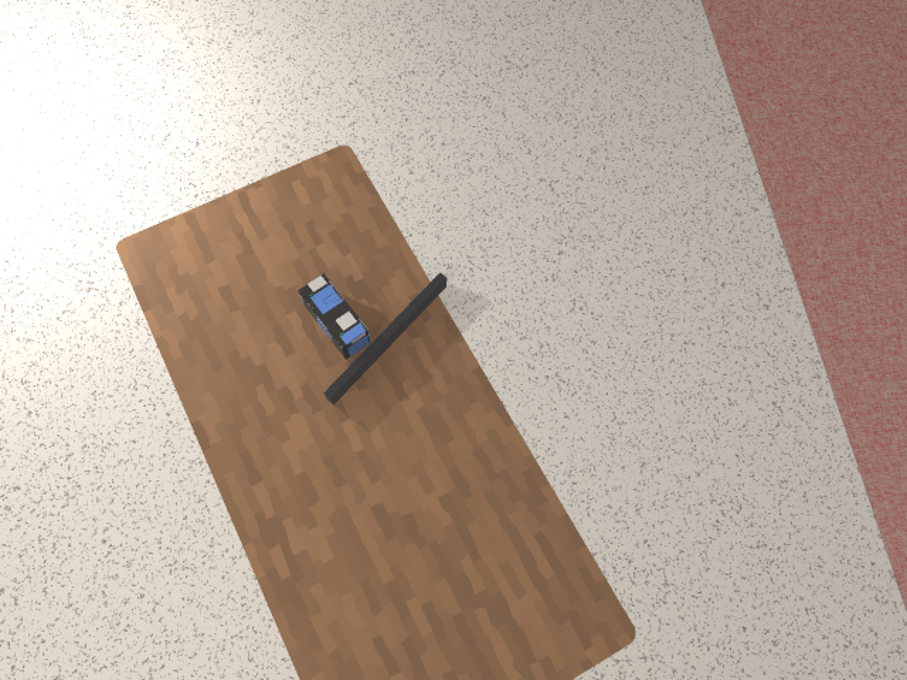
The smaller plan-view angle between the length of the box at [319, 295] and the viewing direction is 40 degrees.
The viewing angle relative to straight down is 22 degrees.
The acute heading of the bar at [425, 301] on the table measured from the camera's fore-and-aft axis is 38 degrees.
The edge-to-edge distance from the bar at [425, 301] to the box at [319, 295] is 8 mm.
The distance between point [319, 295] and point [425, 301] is 113 mm.
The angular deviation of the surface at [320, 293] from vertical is 90 degrees.
